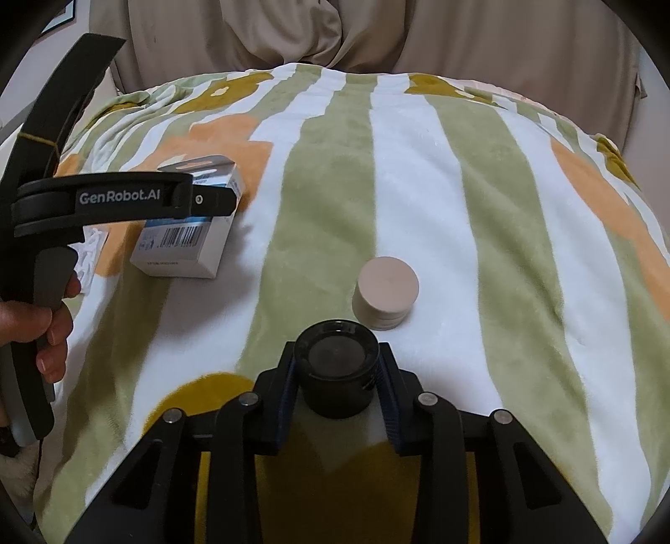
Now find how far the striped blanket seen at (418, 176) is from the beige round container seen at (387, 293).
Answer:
Close to 10.1 cm.
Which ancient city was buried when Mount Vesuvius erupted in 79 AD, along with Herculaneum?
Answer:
Pompeii
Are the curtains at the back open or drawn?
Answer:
The curtains at the back are drawn.
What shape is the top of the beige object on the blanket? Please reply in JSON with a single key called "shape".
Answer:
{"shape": "round"}
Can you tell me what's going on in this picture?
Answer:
A black gripper holds a small dark round object over a striped blanket, while a second hand-held gripper on the left is positioned by a small white box.
